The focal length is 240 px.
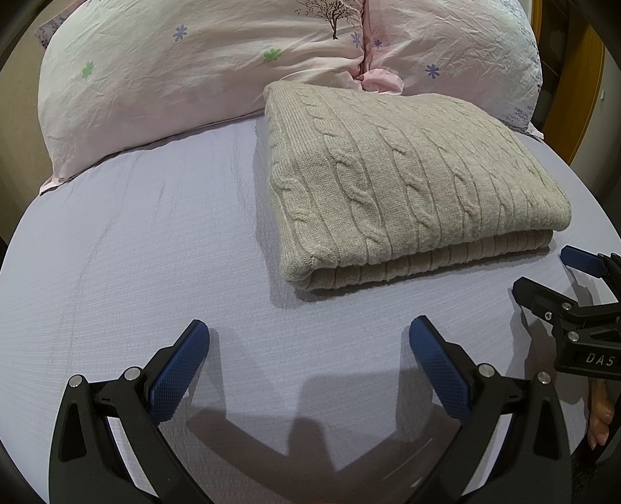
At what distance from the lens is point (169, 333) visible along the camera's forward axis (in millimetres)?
111

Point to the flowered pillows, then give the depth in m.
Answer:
(174,76), 0.186 m

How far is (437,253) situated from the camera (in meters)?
0.130

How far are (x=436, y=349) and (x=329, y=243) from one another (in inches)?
2.61

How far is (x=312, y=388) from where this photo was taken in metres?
0.099

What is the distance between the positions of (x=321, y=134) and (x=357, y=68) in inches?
9.71

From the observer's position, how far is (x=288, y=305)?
0.410 ft

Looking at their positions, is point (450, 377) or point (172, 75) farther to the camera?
point (172, 75)

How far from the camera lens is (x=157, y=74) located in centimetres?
17.4

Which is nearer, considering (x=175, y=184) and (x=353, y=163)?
(x=353, y=163)

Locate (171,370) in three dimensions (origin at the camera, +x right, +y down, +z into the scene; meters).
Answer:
(-0.052, 0.045, 0.072)

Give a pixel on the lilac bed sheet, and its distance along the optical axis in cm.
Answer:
(134,272), 13.2 cm

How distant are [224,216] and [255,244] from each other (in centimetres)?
3.6

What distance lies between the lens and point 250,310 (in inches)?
4.81

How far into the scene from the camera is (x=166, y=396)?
2.48 inches

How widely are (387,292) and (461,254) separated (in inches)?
2.25

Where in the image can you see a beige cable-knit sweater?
(389, 186)

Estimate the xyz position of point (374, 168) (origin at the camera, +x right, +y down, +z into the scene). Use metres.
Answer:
(0.030, -0.040, 0.107)

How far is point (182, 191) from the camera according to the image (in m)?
0.178

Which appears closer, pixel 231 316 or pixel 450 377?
pixel 450 377
